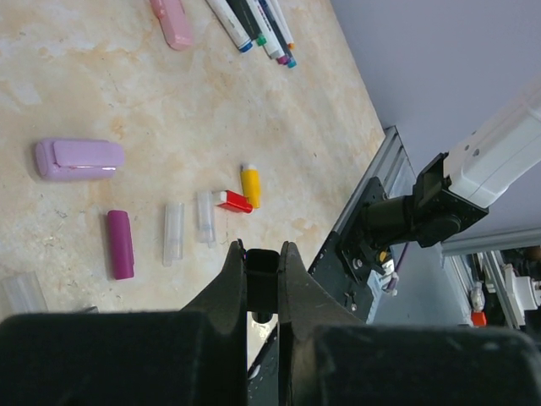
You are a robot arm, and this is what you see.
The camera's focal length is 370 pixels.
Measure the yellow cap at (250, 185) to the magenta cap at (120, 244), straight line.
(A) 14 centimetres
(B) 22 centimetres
A
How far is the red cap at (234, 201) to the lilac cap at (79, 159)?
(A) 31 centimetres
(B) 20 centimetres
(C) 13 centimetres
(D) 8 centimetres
C
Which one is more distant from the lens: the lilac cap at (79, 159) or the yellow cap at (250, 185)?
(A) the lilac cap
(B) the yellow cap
B
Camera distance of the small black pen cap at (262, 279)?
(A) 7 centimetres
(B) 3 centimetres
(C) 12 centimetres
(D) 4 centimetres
C
